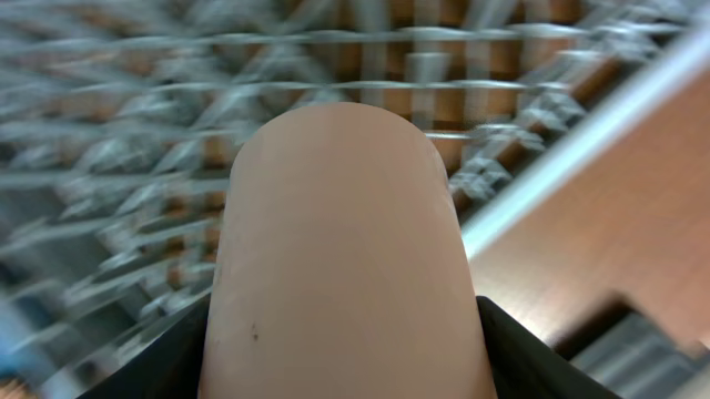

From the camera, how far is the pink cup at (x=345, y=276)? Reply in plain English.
The image puts the pink cup at (x=345, y=276) at a depth of 0.068 m.

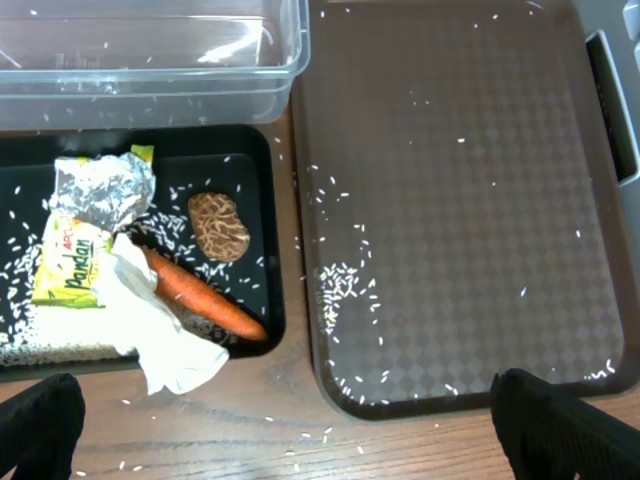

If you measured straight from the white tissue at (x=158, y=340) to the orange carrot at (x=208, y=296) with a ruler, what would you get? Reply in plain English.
The orange carrot at (x=208, y=296) lies at a distance from the white tissue at (x=158, y=340) of about 0.060 m.

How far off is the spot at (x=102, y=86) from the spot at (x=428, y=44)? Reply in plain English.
The actual distance between the spot at (x=428, y=44) and the spot at (x=102, y=86) is close to 0.310 m.

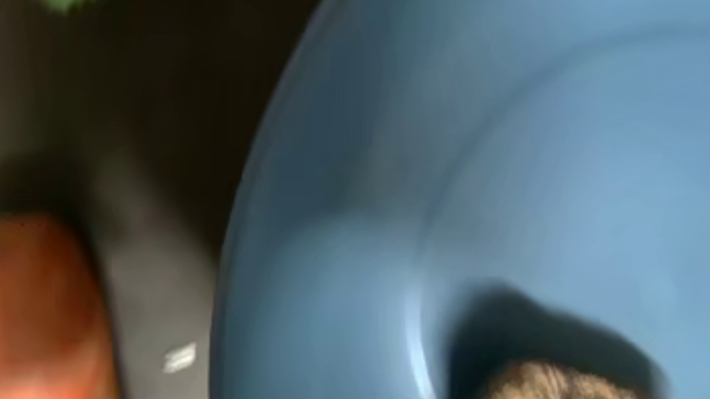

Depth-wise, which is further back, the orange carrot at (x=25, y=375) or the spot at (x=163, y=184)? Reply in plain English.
In terms of distance to the camera, between the orange carrot at (x=25, y=375) and the spot at (x=163, y=184) the larger belongs to the spot at (x=163, y=184).

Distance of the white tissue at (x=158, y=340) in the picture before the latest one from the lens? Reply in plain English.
In camera coordinates, the white tissue at (x=158, y=340) in the picture before the latest one has a depth of 0.287 m.

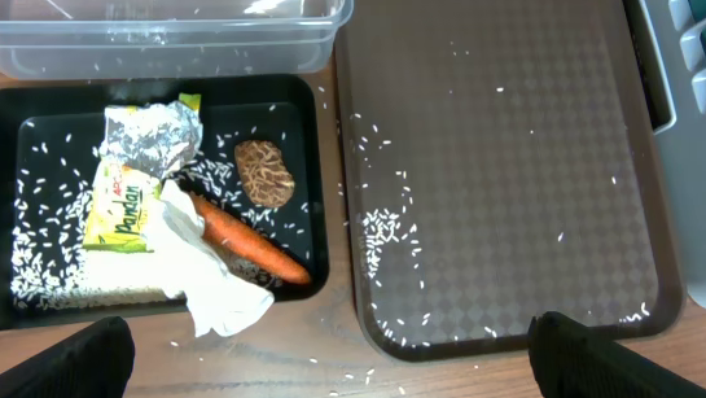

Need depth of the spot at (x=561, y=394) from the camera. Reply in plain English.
The scene depth at the spot at (x=561, y=394) is 0.088 m.

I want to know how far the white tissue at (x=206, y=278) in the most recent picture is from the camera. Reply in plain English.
The z-distance from the camera to the white tissue at (x=206, y=278) in the most recent picture is 0.290 m.

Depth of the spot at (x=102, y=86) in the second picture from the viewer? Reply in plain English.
Looking through the camera, the spot at (x=102, y=86) in the second picture is about 0.292 m away.

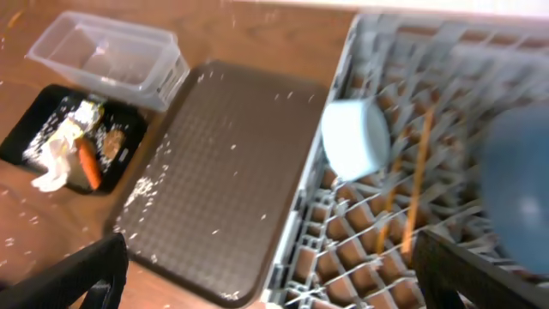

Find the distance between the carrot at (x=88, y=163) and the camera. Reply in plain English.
The depth of the carrot at (x=88, y=163) is 0.521 m.

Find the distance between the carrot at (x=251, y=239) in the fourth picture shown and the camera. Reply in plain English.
The distance from the camera to the carrot at (x=251, y=239) in the fourth picture shown is 0.340 m.

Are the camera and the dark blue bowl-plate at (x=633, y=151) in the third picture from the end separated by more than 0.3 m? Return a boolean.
False

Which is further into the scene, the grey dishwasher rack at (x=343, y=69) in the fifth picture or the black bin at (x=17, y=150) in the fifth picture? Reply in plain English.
Of the pair the grey dishwasher rack at (x=343, y=69) in the fifth picture and the black bin at (x=17, y=150) in the fifth picture, the one farther out is the black bin.

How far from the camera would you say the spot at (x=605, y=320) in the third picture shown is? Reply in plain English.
The spot at (x=605, y=320) in the third picture shown sits 0.154 m from the camera.

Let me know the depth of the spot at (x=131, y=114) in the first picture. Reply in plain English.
Relative to the camera, the spot at (x=131, y=114) in the first picture sits at a depth of 0.307 m.

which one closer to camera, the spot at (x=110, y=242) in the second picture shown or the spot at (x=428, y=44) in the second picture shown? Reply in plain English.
When the spot at (x=110, y=242) in the second picture shown and the spot at (x=428, y=44) in the second picture shown are compared by distance to the camera, the closer is the spot at (x=110, y=242) in the second picture shown.

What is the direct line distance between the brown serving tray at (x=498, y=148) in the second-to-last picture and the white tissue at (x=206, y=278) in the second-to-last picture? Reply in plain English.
In the real scene, the brown serving tray at (x=498, y=148) in the second-to-last picture and the white tissue at (x=206, y=278) in the second-to-last picture are separated by 0.284 m, point to point.

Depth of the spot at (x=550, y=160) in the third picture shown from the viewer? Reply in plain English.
Measured from the camera, the spot at (x=550, y=160) in the third picture shown is 0.145 m away.

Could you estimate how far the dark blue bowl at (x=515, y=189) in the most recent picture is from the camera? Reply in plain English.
The estimated depth of the dark blue bowl at (x=515, y=189) in the most recent picture from the camera is 0.276 m.

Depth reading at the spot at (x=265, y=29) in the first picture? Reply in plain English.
The spot at (x=265, y=29) in the first picture has a depth from the camera of 0.280 m.

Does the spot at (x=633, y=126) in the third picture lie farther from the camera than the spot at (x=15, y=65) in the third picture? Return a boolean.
True

